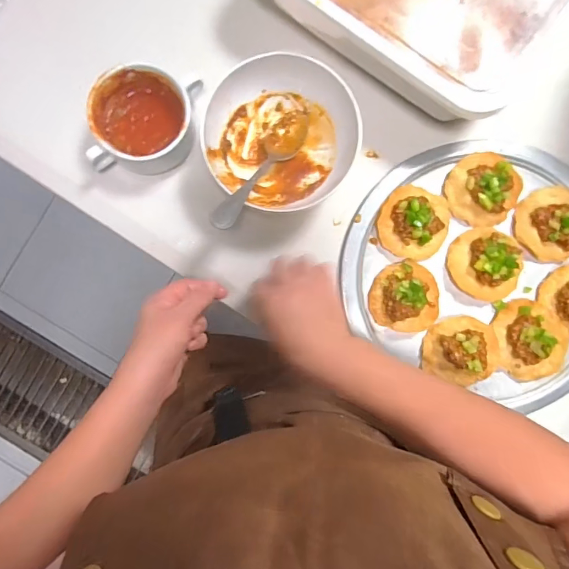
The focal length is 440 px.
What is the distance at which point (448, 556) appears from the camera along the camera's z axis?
19.7 cm

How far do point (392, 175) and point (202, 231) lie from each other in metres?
0.226

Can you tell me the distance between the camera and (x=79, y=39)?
1.687 ft

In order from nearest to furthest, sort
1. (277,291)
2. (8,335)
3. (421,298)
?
(277,291)
(421,298)
(8,335)

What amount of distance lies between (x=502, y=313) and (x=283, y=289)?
26.2 cm

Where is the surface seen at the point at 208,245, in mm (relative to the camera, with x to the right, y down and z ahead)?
(-87, -45, 498)

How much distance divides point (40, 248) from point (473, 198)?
1218mm

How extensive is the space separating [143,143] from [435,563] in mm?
466

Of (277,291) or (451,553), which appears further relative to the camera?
(277,291)

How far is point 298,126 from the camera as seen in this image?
1.616 ft

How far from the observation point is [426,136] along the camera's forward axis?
1.760 ft

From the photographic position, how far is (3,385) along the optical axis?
1305 millimetres

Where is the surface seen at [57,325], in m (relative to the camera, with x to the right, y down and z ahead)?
(-0.685, 0.122, 1.288)

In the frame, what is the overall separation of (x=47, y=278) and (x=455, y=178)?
3.917 ft

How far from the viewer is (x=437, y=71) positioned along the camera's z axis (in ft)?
1.471

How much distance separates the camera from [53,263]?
4.200 ft

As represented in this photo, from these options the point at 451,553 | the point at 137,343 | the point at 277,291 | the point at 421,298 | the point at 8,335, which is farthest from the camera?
the point at 8,335

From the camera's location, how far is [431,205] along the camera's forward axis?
19.93 inches

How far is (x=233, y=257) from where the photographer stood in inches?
19.54

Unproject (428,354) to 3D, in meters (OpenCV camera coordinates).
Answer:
(0.162, 0.079, 0.501)

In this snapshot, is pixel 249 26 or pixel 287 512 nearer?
pixel 287 512

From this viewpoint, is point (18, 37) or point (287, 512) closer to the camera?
point (287, 512)

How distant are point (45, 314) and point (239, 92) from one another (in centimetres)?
109.8
